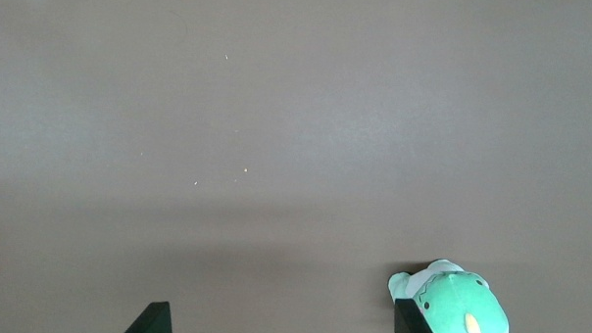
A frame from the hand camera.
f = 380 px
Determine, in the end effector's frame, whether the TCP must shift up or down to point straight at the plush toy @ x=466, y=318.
Down
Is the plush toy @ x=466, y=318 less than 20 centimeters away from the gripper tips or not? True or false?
False
